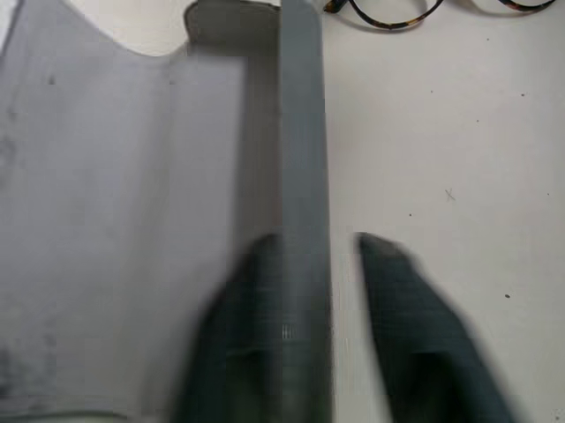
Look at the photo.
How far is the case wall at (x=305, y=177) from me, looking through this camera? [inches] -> About 4.2 inches.
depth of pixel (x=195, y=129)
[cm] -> About 14.8 centimetres.
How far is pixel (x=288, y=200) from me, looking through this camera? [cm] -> About 10.3 centimetres.
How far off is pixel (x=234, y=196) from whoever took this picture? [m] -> About 0.127 metres.
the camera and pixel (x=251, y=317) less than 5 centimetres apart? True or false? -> False.
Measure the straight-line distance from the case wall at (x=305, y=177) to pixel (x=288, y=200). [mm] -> About 10 millimetres.
